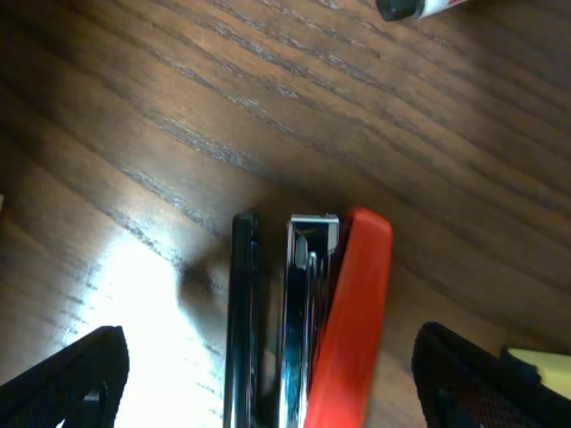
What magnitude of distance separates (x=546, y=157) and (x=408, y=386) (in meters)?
0.078

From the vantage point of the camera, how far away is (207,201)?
0.380ft

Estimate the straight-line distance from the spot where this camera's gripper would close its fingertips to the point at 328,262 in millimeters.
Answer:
28

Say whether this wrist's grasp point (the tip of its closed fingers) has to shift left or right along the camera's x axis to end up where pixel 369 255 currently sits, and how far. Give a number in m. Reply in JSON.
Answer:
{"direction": "right", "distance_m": 0.026}

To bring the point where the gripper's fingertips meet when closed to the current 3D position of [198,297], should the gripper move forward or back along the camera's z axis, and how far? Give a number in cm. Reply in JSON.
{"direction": "forward", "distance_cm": 2.4}

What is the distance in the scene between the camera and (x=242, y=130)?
11.4 centimetres

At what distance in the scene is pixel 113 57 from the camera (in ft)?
0.370

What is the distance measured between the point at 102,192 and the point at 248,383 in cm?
7.2

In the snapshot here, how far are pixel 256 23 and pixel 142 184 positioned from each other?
5.9 centimetres

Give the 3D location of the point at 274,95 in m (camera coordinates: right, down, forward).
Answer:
(-0.003, -0.035, 0.113)

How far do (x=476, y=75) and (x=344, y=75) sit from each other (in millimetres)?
37

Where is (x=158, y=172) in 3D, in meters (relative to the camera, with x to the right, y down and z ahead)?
(-0.039, -0.012, 0.115)

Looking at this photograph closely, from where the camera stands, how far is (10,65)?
4.47 inches

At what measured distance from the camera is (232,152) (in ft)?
0.375

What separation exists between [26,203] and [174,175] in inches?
1.92

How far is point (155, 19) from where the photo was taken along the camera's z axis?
112 mm

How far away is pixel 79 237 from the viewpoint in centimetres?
11.8

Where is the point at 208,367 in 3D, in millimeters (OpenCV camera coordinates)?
(-24, 49, 121)

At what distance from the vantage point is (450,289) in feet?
0.383

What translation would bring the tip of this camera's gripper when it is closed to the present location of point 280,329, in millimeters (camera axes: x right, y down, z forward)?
(3, 1, 24)

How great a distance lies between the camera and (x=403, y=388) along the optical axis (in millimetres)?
119

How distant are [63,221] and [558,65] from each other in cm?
15.2
